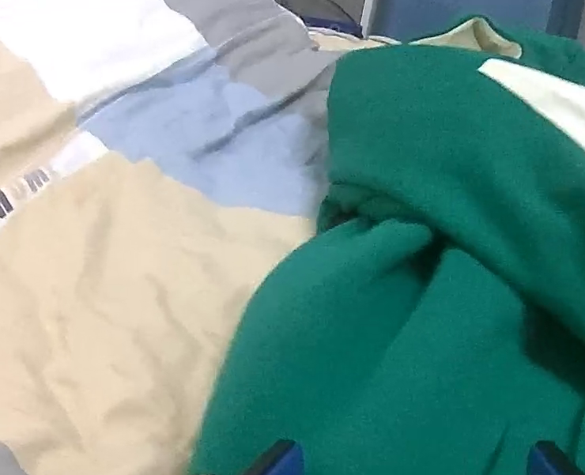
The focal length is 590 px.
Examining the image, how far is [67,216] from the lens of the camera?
0.347m

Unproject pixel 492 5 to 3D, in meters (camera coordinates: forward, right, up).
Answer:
(1.185, 0.404, 0.513)

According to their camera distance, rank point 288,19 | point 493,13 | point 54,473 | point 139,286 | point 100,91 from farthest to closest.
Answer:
point 493,13 → point 288,19 → point 100,91 → point 139,286 → point 54,473

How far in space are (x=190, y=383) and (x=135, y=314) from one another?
0.171 ft

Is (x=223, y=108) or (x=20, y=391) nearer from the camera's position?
(x=20, y=391)

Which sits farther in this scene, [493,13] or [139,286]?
[493,13]

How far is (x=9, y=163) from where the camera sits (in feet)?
1.239

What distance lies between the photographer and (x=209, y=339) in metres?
0.267

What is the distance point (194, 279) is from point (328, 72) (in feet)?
1.228

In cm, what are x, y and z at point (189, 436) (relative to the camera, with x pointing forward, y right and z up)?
(21.6, -4.1, -7.3)

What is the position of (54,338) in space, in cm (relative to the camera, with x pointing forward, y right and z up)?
(25.5, -10.9, -4.2)

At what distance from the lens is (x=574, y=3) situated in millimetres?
1901

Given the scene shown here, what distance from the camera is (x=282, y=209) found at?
0.383 m

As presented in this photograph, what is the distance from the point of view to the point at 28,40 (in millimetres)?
454

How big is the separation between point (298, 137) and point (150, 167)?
13.5 centimetres

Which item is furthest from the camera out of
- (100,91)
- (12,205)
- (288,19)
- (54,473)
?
(288,19)

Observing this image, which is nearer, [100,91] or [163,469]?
[163,469]

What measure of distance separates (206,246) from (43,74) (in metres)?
0.234

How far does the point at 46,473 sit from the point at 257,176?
27.0cm

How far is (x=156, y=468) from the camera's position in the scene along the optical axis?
199mm

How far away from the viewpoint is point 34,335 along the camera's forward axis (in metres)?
0.254

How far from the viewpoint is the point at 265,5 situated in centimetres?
66.5

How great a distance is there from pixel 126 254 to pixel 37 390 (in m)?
0.106
